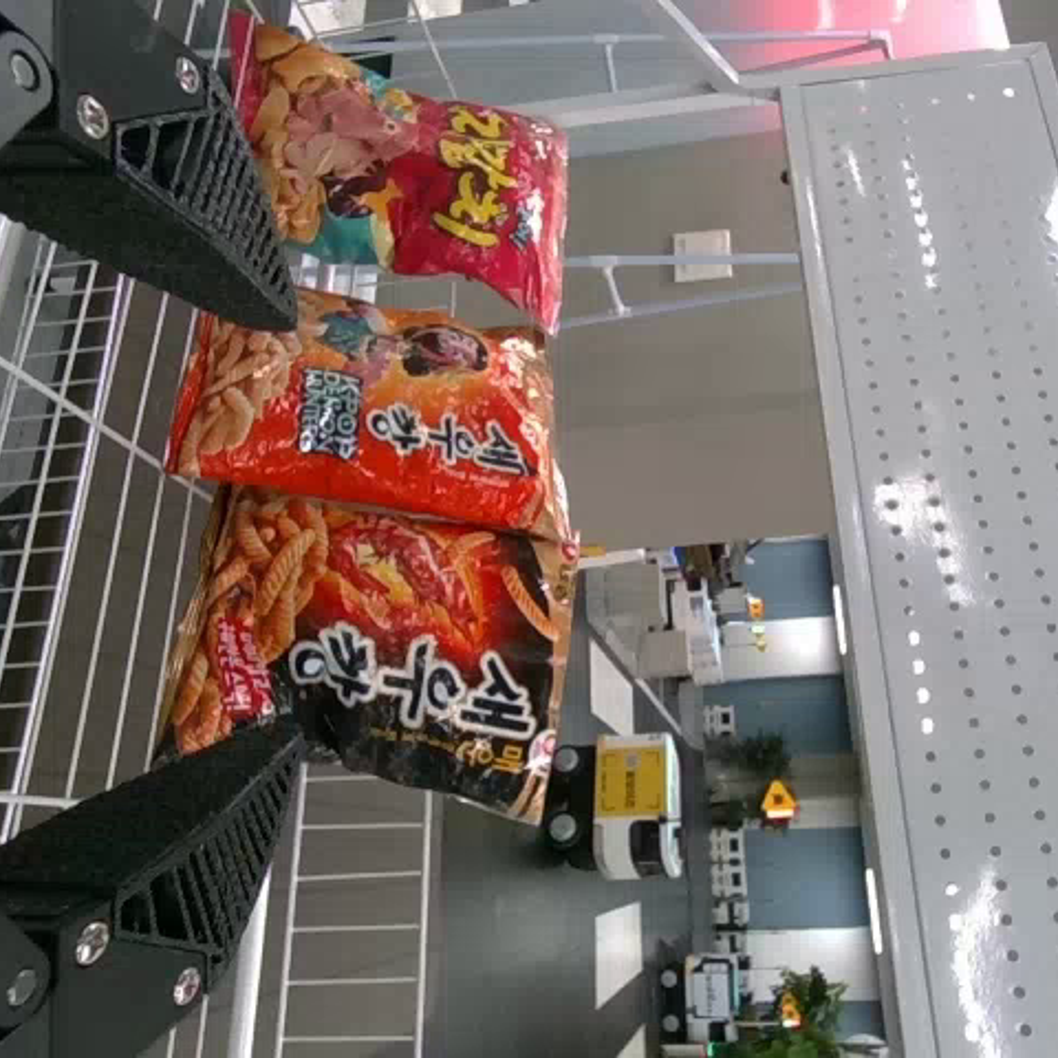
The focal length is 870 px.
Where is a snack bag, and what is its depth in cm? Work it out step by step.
Position in the image: (391, 177)
Opposite edges: (361, 262), (420, 98)
Size in the image = √((420 - 361)² + (262 - 98)²) = 174 px
Real size ≈ 12.0 cm
Depth = focal length × real size / size in the image = 870 × 12.0 / 174 = 60.0 cm
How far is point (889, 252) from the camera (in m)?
0.578
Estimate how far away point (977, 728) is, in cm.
46.5
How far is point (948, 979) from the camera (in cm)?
42.3
